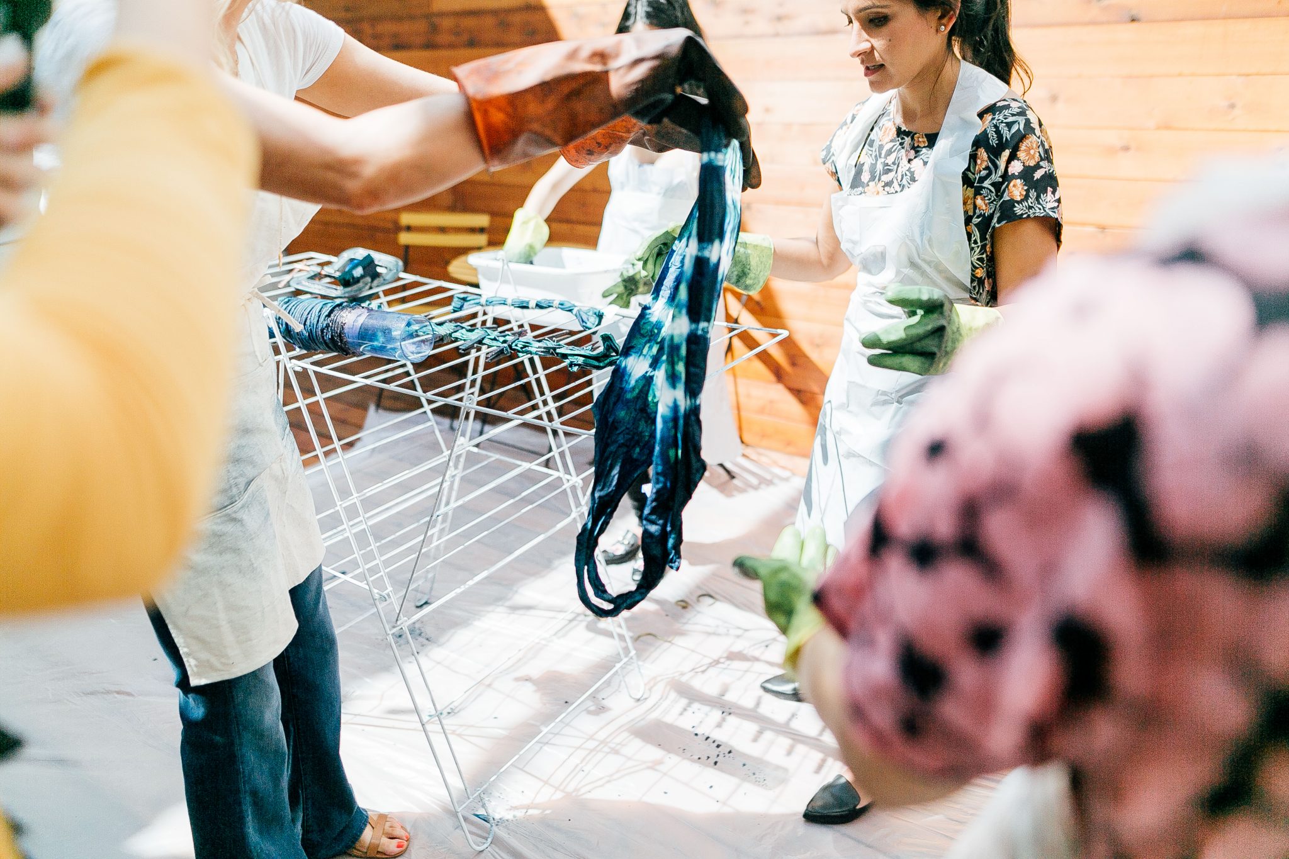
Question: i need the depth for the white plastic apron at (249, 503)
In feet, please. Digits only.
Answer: 4.7

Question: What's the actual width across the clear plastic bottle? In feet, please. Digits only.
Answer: 0.3

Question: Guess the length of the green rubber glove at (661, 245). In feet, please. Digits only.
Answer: 1.2

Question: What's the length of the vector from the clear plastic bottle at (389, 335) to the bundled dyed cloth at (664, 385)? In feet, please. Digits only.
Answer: 2.1

